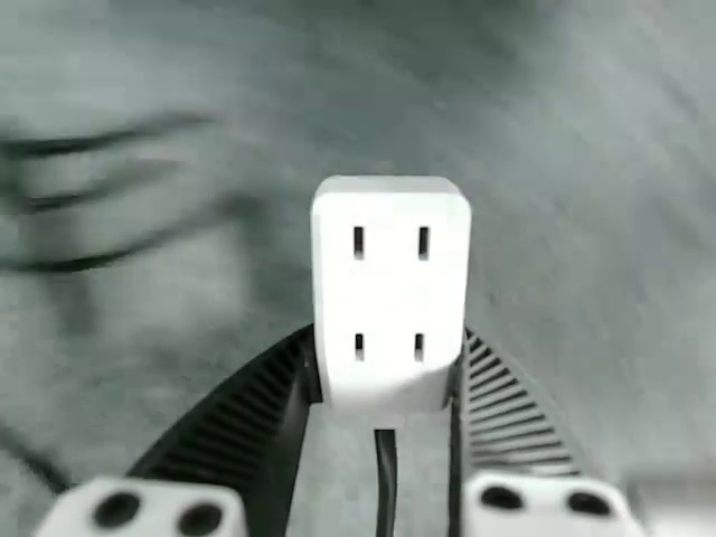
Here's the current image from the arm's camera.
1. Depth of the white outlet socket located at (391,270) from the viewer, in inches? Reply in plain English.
The estimated depth of the white outlet socket located at (391,270) from the camera is 4.1 in.
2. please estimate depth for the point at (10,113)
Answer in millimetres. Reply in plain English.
The range from the camera to the point at (10,113) is 143 mm.
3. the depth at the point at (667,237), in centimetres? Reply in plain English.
The point at (667,237) is at a depth of 14.0 cm.
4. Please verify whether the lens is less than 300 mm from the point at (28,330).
Yes.
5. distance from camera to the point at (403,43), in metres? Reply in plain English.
The point at (403,43) appears at a camera distance of 0.127 m.
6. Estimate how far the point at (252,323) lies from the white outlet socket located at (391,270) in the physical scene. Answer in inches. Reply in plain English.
The vector from the white outlet socket located at (391,270) to the point at (252,323) has a length of 2.8 in.
